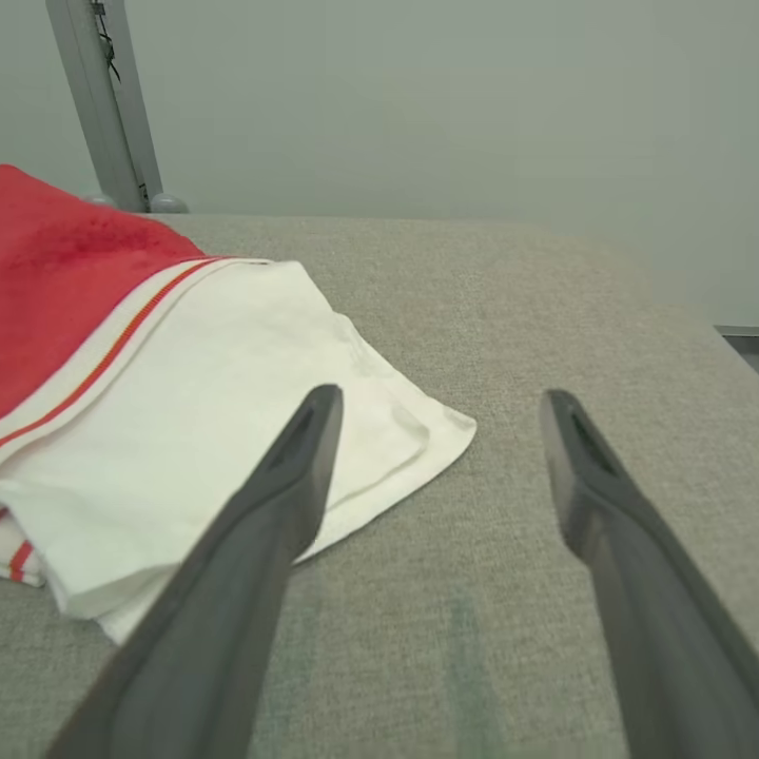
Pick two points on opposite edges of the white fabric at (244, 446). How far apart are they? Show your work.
Actual size ≈ 13.1 cm
Edge pixels: (68, 614), (360, 338)
Apparent size = √((360 − 68)² + (614 − 338)²) = 402 px
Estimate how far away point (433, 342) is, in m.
0.25
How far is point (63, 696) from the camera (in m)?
0.12
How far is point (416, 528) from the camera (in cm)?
17.3
